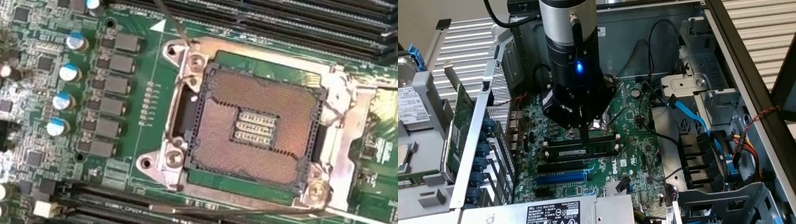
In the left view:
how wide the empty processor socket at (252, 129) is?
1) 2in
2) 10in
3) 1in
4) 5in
1
